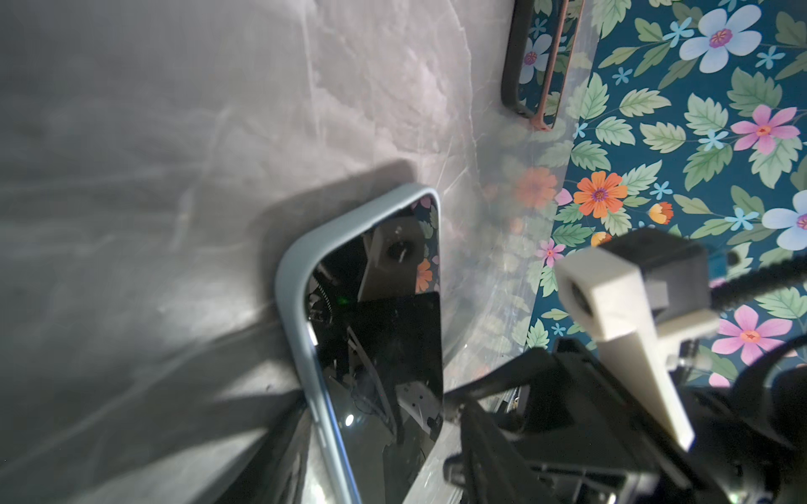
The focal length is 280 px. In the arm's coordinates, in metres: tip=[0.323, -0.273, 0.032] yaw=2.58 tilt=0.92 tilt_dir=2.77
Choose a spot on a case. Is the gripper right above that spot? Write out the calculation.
Case: pixel (288, 266)
Where the gripper would land: (366, 405)
Gap right in the image ≈ -0.019 m
Gap up in the image ≈ 0.052 m
Image right, in the arm's axes = (cos(yaw), sin(yaw)) = (cos(2.58), sin(2.58)) = (-0.846, 0.533)
Image up, in the arm's axes = (-sin(yaw), cos(yaw)) = (-0.533, -0.846)
Move = gap right · image right + gap up · image up = -0.019 · (-0.846, 0.533) + 0.052 · (-0.533, -0.846) = (-0.012, -0.054) m
New position = tip + move = (0.323, -0.273) + (-0.012, -0.054) = (0.311, -0.327) m
Distance to move = √((-0.012)² + (-0.054)²) = 0.055 m
Lined up (within 0.02 m)? 0.055 ≥ 0.02, so no
